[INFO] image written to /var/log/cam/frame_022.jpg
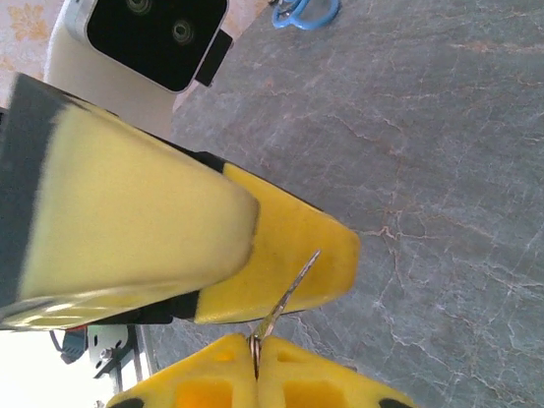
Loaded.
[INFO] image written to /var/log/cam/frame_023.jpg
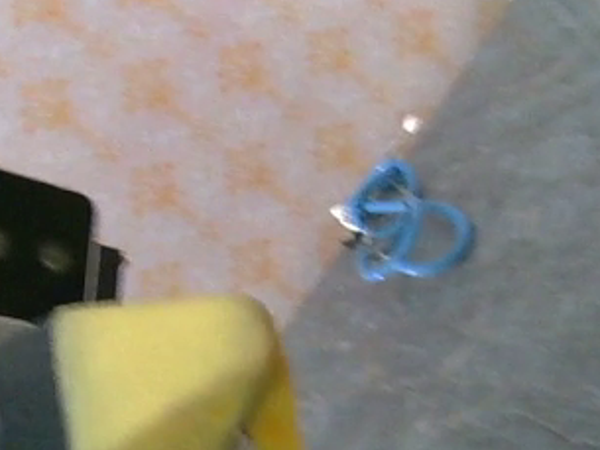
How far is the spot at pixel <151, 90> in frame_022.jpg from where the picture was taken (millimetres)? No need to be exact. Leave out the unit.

140

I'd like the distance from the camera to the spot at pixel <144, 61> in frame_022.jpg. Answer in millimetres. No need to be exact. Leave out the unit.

134

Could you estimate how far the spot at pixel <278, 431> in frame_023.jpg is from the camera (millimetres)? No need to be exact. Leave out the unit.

134

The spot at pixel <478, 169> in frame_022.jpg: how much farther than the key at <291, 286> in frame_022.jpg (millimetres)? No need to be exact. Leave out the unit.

149

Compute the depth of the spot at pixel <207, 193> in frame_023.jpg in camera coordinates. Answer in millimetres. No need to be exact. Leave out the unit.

738

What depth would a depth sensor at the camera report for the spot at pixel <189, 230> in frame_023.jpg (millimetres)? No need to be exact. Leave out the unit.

733

